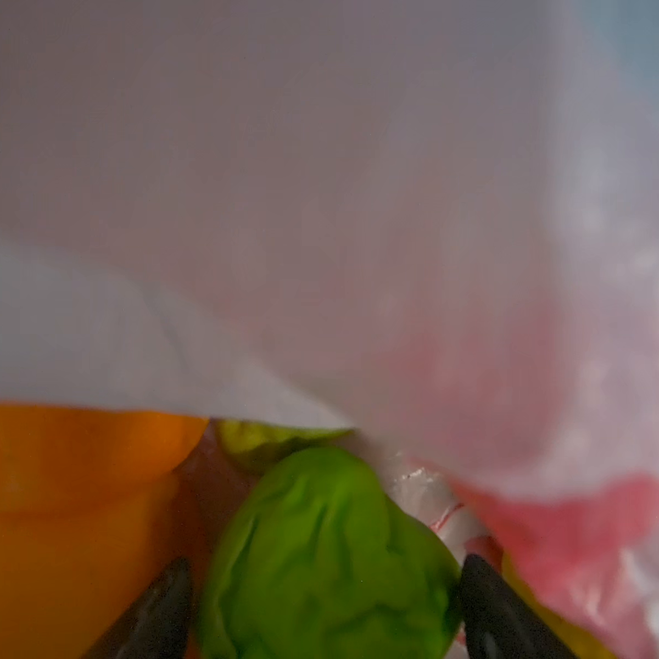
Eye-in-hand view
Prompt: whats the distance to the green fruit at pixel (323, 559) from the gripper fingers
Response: The green fruit at pixel (323, 559) is 0.5 in away.

